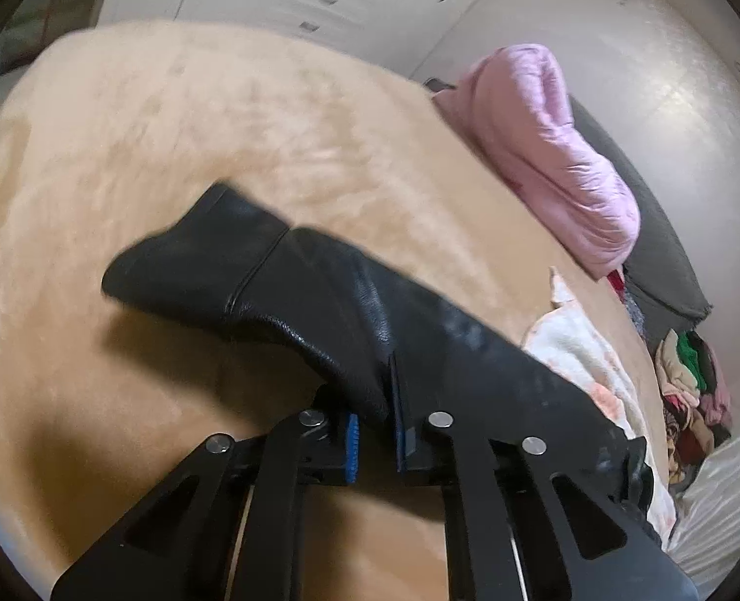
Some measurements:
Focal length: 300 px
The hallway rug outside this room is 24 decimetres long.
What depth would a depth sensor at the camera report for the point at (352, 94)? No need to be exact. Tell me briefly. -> The depth is 45 cm.
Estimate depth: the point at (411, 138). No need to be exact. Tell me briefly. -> The depth is 46 cm.
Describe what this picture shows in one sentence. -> A black two-fingered gripper holds a dark, leathery-looking item over a tan, soft-looking surface, with a puffy pink bundle, a pale cloth and a pile of colourful fabrics further back.
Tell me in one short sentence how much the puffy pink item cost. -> The photo can't tell me its price.
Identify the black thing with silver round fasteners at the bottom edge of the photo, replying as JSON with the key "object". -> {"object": "robot gripper"}
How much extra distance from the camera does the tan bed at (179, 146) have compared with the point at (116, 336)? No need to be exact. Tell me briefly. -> About 8 cm.
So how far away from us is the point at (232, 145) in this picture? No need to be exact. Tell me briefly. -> Looks like 21 cm.
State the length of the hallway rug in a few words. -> 24 decimetres
